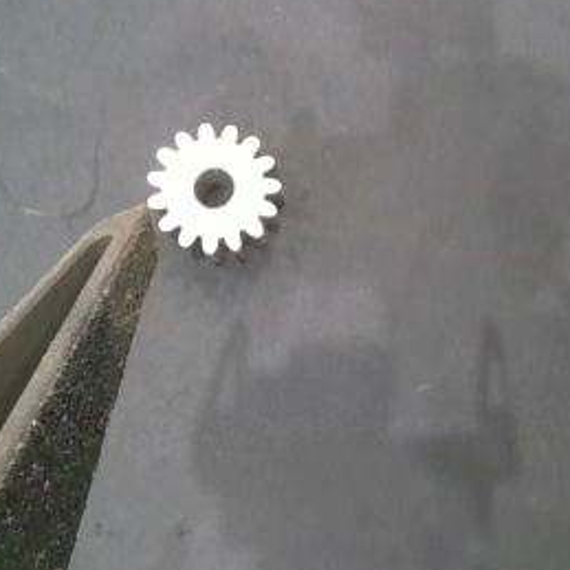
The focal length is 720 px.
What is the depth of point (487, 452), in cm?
29.7
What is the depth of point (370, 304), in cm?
30.1
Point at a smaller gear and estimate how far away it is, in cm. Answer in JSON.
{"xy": [216, 201], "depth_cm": 29.1}
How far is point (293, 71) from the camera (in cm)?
31.0
